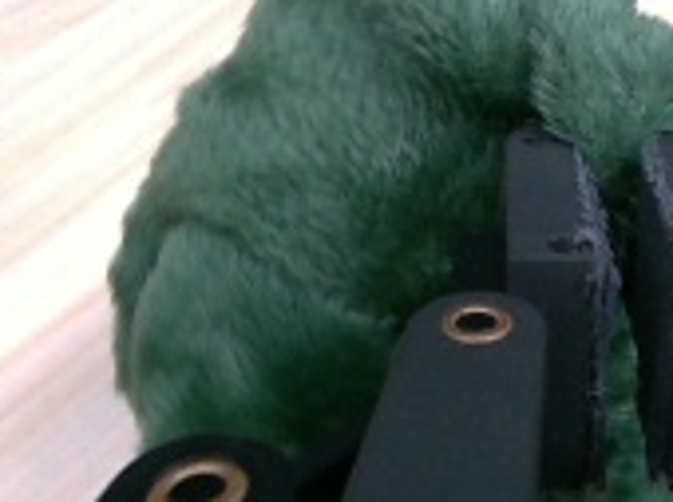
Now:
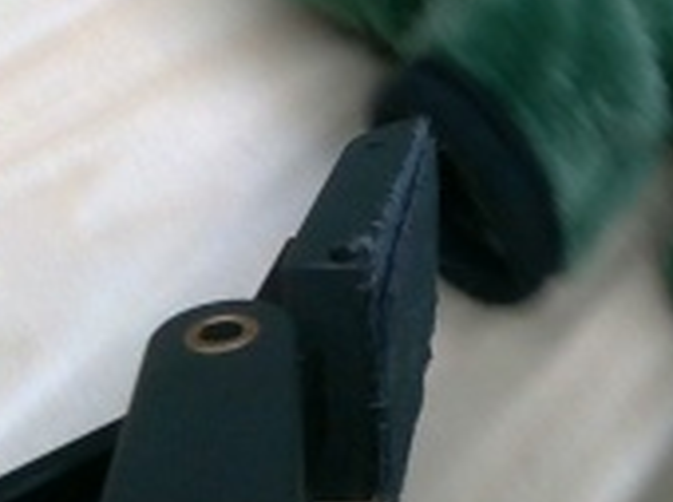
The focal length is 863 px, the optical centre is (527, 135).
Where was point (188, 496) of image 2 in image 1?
on the gripper
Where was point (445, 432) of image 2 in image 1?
out of view
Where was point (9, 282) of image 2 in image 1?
out of view
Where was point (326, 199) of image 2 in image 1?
on the gripper
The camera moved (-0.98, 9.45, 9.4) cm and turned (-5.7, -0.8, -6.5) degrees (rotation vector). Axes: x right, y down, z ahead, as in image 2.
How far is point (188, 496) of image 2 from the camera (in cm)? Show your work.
Match in image 1: it moves with the camera, so can't triangulate
Depth by eye ~ 5.3 cm
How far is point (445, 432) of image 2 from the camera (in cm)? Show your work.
Match in image 1: out of view, so can't triangulate
Depth by eye ~ 15.4 cm
